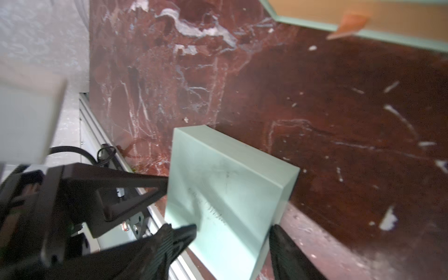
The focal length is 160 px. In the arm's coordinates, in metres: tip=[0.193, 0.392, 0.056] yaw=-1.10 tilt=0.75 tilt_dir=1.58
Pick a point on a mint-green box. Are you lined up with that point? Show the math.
Mint-green box: at (225, 174)
Where the gripper would land if lowered vertically: (228, 222)
Error right in the picture ~ -0.004 m
Error up in the picture ~ 0.030 m
Picture right, in the arm's axes = (cos(yaw), sin(yaw)) = (cos(-1.10), sin(-1.10)) = (0.454, -0.891)
Picture up, in the arm's axes = (-sin(yaw), cos(yaw)) = (0.891, 0.454)
Move = error right * picture right + error up * picture up = -0.004 * (0.454, -0.891) + 0.030 * (0.891, 0.454) = (0.025, 0.017) m
Goal = tip + move = (0.193, 0.392) + (0.025, 0.017) = (0.218, 0.409) m
Length of the move = sqrt(0.025**2 + 0.017**2) = 0.030 m
Lined up (within 0.02 m)? 0.030 >= 0.02, so no
